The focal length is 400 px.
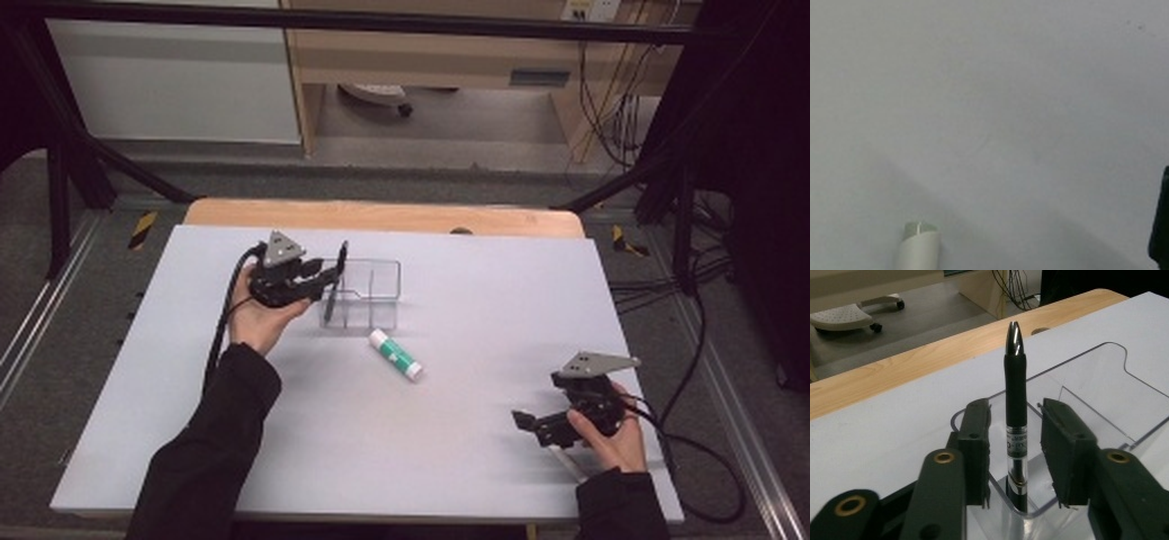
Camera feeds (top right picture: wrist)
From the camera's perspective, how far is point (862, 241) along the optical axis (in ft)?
0.405

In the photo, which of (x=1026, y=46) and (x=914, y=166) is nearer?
(x=914, y=166)

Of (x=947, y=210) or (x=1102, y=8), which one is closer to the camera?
(x=947, y=210)

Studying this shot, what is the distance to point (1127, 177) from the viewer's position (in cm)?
13.8

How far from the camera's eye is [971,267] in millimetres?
121

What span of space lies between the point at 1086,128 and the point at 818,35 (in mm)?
121

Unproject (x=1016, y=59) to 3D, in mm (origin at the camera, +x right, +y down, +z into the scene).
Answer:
(10, -30, 165)

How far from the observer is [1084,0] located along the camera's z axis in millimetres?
182

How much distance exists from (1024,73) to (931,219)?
0.226 ft

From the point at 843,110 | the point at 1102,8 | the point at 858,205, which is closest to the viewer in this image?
the point at 858,205

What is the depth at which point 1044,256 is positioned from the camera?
0.124 metres

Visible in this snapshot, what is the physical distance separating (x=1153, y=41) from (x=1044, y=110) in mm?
55

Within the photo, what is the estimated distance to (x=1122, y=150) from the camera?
0.144m

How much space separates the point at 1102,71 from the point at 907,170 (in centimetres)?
8.4

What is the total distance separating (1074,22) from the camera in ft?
0.575

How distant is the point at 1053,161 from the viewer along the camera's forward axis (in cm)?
14.1

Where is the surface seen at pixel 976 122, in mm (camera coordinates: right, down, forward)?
(-5, -4, 148)

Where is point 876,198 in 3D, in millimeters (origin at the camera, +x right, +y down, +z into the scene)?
(-39, 22, 132)

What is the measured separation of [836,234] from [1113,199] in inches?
3.57

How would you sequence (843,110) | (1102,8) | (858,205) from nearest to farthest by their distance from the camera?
1. (858,205)
2. (843,110)
3. (1102,8)

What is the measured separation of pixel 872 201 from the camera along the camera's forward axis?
0.131 meters

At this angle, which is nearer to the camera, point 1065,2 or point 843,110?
point 843,110
